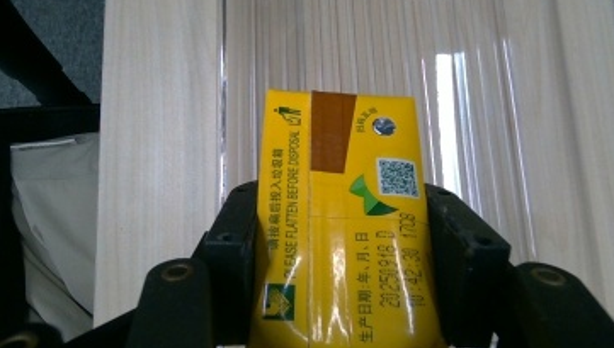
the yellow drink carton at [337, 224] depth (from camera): 7.3 centimeters
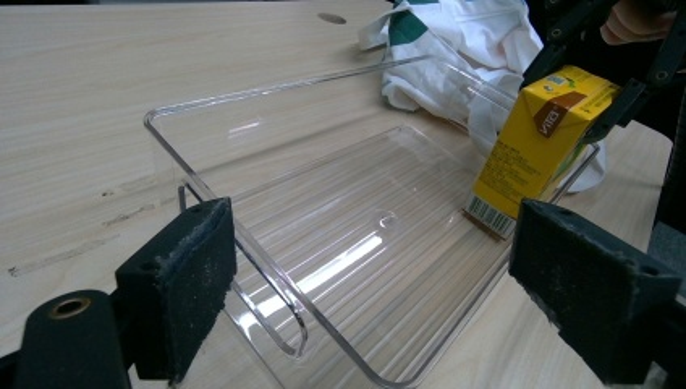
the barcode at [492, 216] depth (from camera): 26.3 centimeters
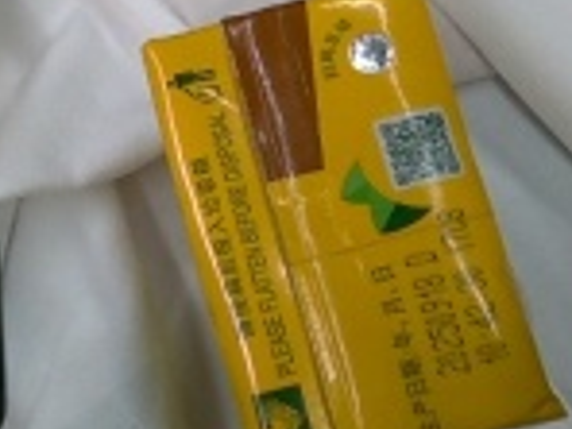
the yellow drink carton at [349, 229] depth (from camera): 10.9 centimeters
